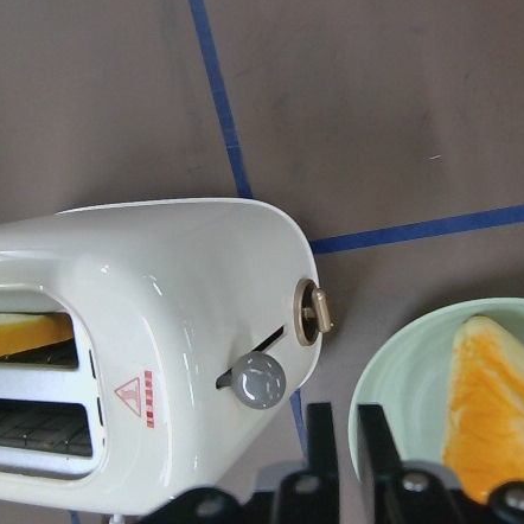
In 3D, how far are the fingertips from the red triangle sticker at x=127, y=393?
10.8 cm.
